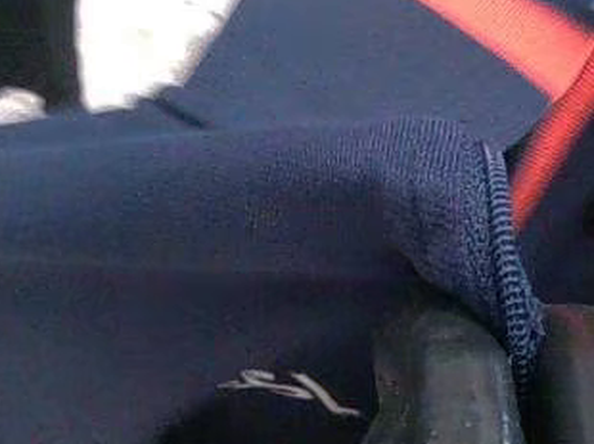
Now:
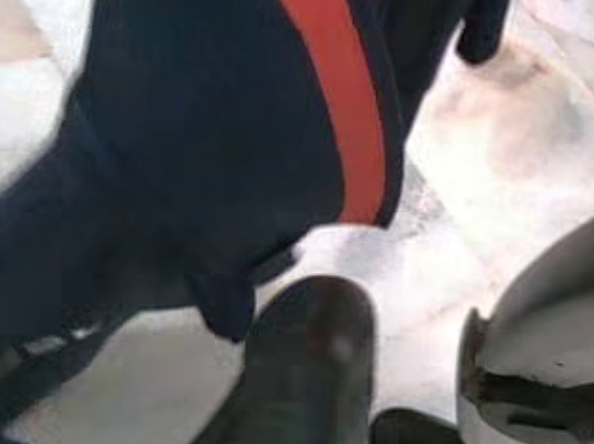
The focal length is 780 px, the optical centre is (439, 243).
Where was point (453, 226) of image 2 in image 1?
hidden
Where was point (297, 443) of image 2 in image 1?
on the gripper
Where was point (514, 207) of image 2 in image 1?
out of view
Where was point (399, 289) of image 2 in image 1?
out of view
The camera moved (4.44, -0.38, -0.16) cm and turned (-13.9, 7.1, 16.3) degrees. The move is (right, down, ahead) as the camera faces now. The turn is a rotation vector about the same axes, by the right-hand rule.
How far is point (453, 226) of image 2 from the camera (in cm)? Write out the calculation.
Same point in image 1: hidden, so can't triangulate
Estimated depth: about 94.2 cm
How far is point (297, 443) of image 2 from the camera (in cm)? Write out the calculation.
Same point in image 1: it moves with the camera, so can't triangulate
Estimated depth: about 6.5 cm
